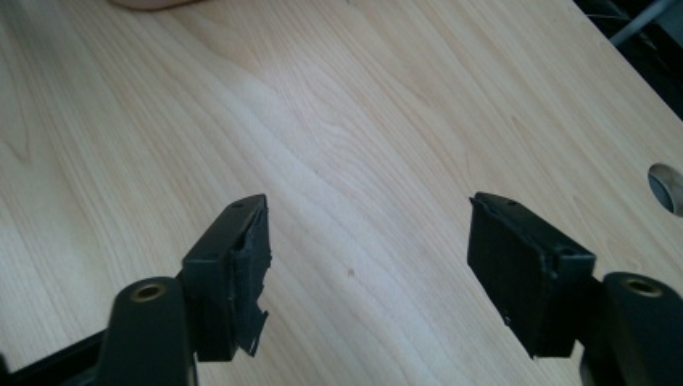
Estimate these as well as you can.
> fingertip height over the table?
I'd estimate 8.9cm.
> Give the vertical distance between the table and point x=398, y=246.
Its height is 0.0cm.
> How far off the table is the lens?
The camera is at 18.9cm.
